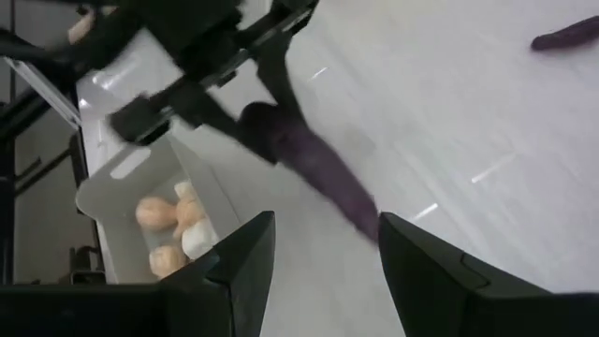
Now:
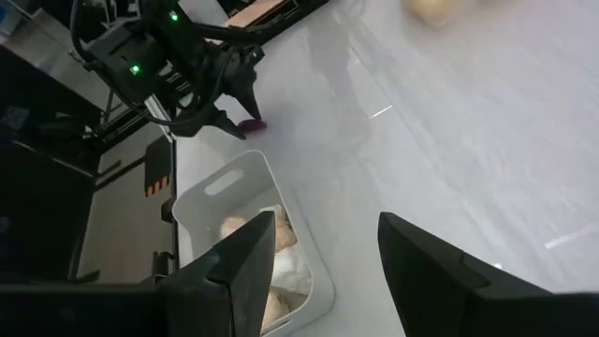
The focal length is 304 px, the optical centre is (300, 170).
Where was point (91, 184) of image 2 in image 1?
[12, 189]
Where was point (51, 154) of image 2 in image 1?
out of view
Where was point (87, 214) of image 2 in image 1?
[10, 223]
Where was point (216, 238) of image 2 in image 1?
[134, 223]
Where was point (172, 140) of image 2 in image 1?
[78, 127]
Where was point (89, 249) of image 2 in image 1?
[20, 259]
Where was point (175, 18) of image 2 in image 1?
moved
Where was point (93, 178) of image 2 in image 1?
[11, 181]
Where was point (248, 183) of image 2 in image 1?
[159, 161]
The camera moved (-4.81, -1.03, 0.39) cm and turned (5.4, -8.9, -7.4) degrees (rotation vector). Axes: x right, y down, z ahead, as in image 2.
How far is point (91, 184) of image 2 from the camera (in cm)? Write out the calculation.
Same point in image 1: (12, 189)
Lens distortion: small
Corrected for the turn = (12, 189) rotated by (-5.4, 8.9, 7.4) degrees = (88, 184)
Shift in x = 88 − 91 = -3 px, too small to triangulate
Estimated depth ≈ 235.7 cm
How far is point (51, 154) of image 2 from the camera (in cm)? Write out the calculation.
Same point in image 1: out of view, so can't triangulate
Estimated depth ≈ 218.1 cm
